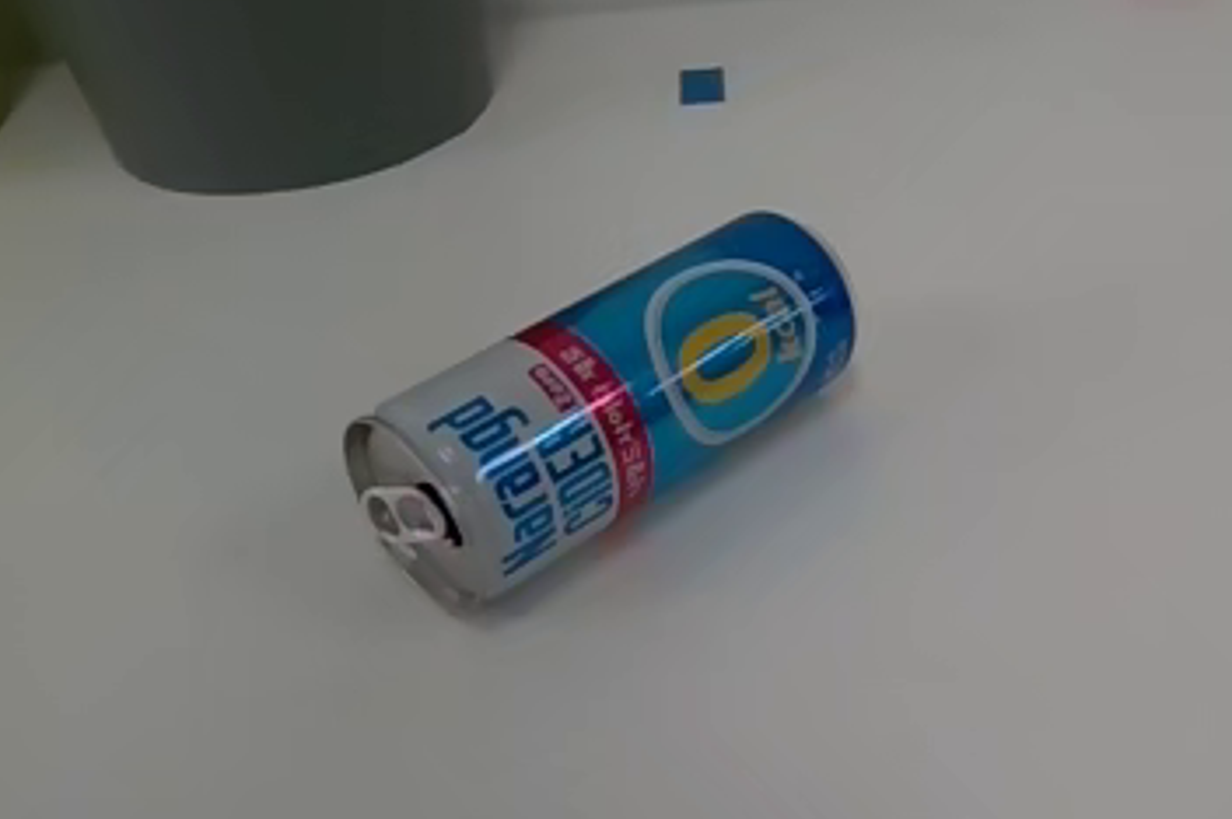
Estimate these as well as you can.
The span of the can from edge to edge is 51 millimetres.
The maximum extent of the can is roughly 138 millimetres.
